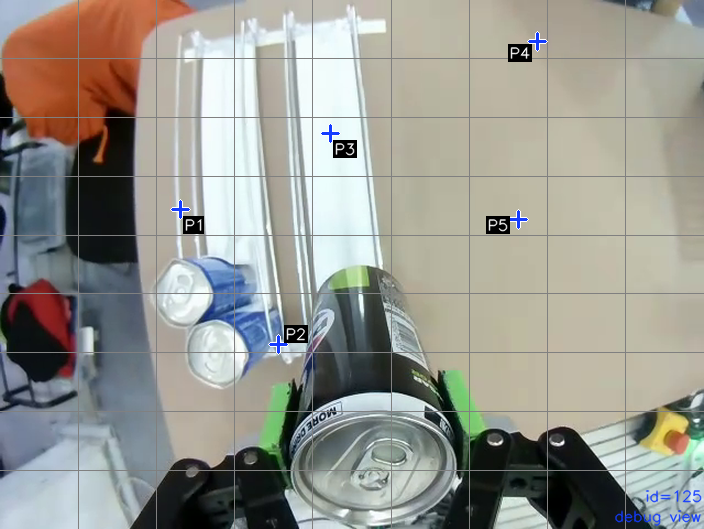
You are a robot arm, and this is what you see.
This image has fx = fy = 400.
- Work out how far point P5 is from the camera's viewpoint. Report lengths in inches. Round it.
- 16 in from the camera.
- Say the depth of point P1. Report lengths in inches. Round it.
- Approximately 16 in.
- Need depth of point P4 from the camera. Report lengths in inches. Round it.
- Roughly 16 in from the viewpoint.
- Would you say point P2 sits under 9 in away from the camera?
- Nope
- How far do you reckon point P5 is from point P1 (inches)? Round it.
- Close to 15 in.
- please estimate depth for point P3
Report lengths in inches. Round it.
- Its depth is about 16 in.
